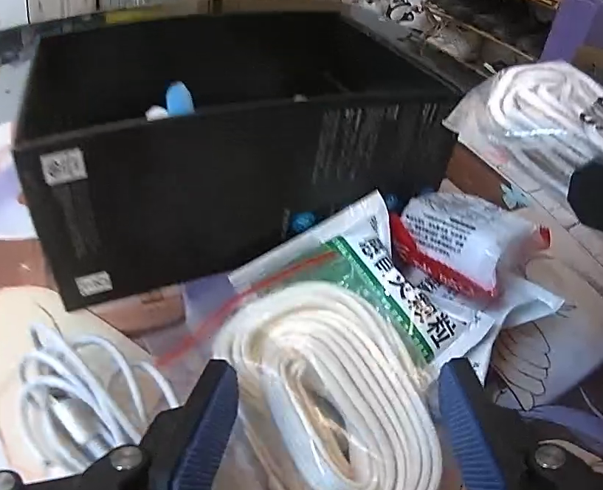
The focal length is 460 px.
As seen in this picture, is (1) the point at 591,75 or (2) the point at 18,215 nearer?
(2) the point at 18,215

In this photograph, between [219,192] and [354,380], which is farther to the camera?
[219,192]

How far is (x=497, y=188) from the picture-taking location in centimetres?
26.2

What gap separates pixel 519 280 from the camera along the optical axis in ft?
0.544

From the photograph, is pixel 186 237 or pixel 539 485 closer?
pixel 539 485

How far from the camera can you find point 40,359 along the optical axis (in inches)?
5.01

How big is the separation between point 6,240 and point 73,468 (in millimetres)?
120

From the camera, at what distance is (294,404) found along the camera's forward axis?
12.2 centimetres

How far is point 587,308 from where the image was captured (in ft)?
0.637

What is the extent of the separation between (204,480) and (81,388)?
62 mm

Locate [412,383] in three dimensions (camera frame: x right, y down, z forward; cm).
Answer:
(3.2, 4.1, 12.7)

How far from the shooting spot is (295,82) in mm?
265

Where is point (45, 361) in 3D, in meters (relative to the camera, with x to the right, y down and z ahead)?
(-0.084, 0.037, 0.128)

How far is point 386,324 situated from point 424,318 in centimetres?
1.8

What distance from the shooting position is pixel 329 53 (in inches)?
10.19

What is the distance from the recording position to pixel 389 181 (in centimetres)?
19.1

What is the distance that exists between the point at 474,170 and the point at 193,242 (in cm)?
19.0
